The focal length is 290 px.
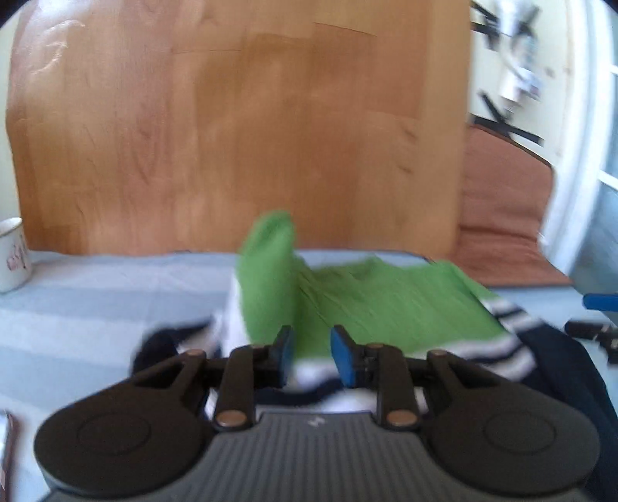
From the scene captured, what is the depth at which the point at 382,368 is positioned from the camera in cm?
8.4

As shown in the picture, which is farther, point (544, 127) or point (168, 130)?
point (544, 127)

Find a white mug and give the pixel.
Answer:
[12,255]

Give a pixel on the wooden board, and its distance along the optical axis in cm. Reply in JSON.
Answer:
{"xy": [240, 128], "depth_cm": 34.5}

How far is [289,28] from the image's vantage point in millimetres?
279

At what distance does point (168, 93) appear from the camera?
11.55 inches

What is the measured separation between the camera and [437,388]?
74 millimetres

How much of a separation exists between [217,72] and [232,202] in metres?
0.189

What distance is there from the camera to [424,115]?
375mm

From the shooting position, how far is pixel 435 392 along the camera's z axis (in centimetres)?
7.5

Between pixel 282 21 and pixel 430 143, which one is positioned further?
pixel 430 143

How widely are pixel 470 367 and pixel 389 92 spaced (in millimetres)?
398

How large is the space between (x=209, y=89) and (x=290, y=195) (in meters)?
0.194

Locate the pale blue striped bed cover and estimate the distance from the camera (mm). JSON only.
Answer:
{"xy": [97, 301], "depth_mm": 230}

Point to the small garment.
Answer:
[386,305]

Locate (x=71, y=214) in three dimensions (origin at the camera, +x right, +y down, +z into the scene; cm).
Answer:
(-39.1, -8.4, 33.2)

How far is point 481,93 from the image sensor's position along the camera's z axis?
36.7cm

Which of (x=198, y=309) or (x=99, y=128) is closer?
(x=198, y=309)

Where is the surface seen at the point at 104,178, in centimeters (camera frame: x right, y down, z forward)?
(-31.2, -13.0, 32.6)

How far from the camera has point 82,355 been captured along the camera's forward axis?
17.2cm

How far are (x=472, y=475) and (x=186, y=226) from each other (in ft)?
1.404
